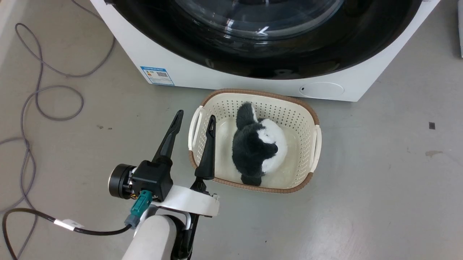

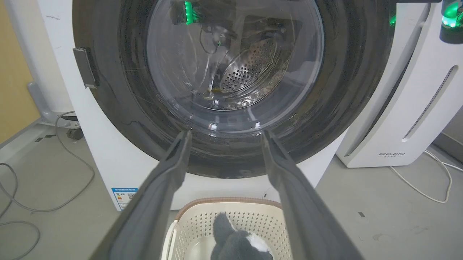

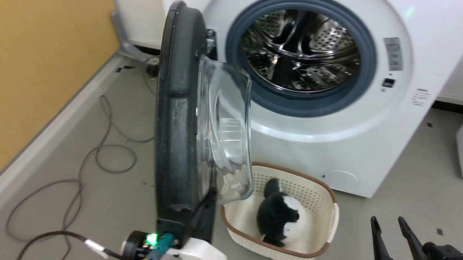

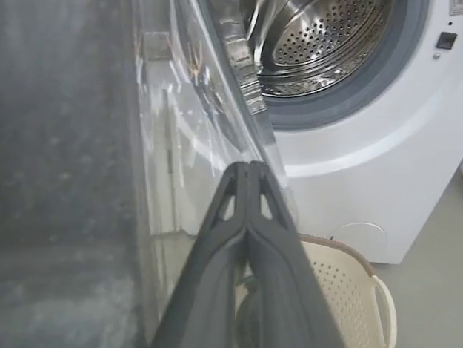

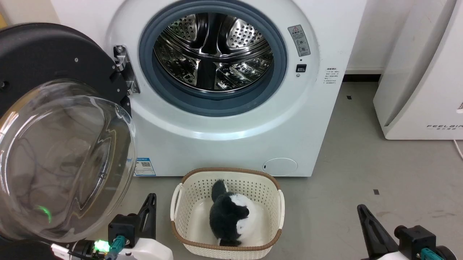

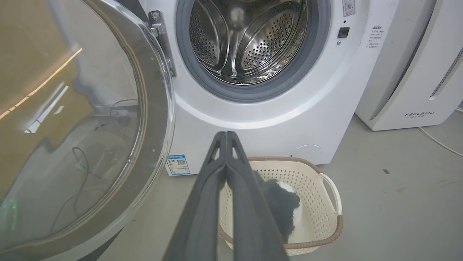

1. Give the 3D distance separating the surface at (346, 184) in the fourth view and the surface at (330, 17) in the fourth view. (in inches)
My estimate is 14.8 in.
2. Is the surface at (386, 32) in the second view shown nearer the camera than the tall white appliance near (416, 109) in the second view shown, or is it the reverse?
It's the surface at (386, 32) in the second view shown.
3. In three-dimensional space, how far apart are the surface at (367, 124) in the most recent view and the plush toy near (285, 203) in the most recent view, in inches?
I get 28.5 in.
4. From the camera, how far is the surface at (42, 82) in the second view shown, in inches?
About 31.3 in.
